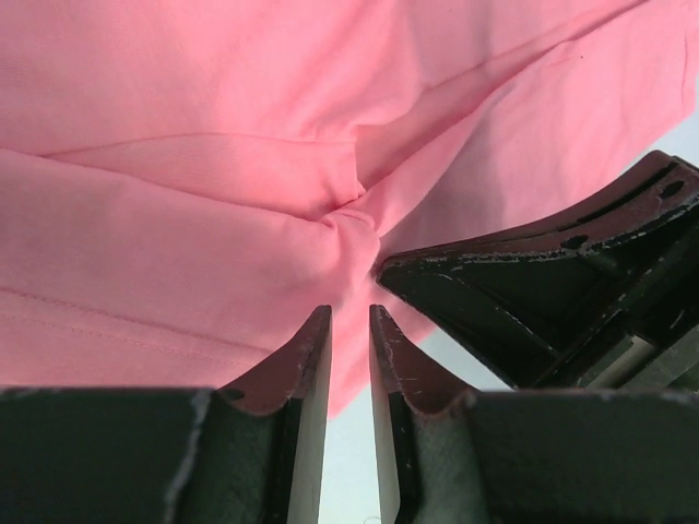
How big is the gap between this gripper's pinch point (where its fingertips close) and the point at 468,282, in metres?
0.055

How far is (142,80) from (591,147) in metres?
0.284

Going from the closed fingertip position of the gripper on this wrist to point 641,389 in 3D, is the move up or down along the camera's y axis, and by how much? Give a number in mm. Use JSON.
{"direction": "down", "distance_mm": 26}

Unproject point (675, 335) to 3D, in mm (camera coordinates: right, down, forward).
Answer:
(106, 23, 138)

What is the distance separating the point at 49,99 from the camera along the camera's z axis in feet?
0.362

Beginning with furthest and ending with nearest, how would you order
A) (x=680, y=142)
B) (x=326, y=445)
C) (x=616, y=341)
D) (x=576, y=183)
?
(x=680, y=142), (x=576, y=183), (x=326, y=445), (x=616, y=341)

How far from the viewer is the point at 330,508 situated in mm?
212

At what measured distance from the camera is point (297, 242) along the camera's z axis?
0.157m

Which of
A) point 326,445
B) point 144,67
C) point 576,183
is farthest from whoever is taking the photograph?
point 576,183

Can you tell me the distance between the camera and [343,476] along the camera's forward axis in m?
0.215

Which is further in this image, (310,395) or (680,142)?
(680,142)

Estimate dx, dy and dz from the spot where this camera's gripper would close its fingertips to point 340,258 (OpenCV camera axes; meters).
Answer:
(-0.003, -0.021, 0.018)

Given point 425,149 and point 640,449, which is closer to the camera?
point 640,449

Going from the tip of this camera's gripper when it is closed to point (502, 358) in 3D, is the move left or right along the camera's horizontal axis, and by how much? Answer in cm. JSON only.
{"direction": "right", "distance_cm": 6.3}

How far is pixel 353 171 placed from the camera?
170 mm

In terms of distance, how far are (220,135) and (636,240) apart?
0.141 meters

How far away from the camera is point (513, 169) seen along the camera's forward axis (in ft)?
0.798

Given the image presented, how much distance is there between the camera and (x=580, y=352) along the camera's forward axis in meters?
0.155

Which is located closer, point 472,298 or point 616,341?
point 616,341

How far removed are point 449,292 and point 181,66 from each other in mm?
126

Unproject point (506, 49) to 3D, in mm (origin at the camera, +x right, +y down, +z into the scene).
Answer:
(79, -111, 218)

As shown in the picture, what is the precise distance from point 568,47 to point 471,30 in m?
0.090

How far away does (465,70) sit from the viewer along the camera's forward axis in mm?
203

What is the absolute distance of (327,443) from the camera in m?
0.202

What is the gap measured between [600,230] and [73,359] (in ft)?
0.568

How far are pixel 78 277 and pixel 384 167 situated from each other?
0.121 meters

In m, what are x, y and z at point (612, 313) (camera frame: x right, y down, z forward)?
(0.090, 0.017, 0.147)
